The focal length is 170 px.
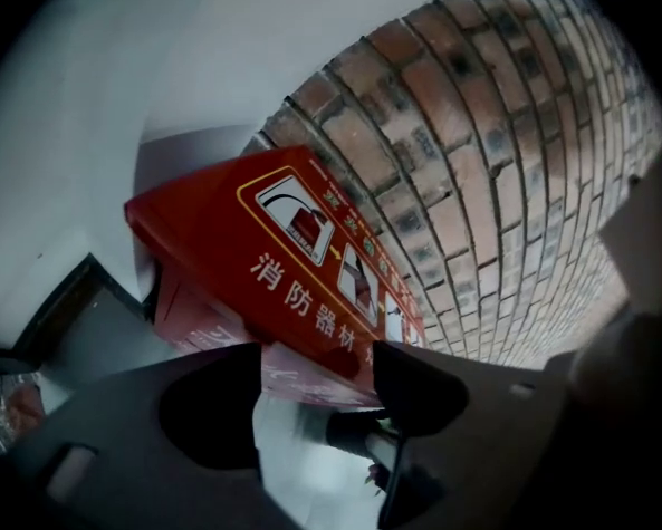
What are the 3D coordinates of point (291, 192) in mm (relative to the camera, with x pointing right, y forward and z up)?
(-29, 119, 55)

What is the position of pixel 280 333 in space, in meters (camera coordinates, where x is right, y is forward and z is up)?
(-0.024, 0.075, -0.033)

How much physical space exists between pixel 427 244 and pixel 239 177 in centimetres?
29.8

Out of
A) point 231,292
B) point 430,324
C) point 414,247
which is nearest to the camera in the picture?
point 231,292

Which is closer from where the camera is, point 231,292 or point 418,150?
point 231,292

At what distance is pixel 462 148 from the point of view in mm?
168

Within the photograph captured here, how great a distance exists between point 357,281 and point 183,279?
12.5 cm

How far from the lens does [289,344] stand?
0.248ft

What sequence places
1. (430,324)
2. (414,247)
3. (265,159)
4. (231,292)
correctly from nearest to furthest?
1. (231,292)
2. (265,159)
3. (414,247)
4. (430,324)

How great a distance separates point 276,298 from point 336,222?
0.342 ft

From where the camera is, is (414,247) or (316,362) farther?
(414,247)

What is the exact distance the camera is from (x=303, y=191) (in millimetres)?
132

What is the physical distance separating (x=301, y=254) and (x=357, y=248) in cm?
8.6

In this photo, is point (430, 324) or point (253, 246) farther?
point (430, 324)

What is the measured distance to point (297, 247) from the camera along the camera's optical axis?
102 millimetres

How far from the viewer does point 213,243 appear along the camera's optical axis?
59 millimetres

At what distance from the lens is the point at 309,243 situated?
113 millimetres

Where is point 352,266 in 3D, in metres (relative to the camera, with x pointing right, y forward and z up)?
(0.019, 0.150, -0.001)

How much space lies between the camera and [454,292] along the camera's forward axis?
35.2cm

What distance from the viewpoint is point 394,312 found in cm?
19.3

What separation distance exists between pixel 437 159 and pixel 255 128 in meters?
0.252

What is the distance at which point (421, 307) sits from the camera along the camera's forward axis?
0.403m

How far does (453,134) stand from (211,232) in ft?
0.924
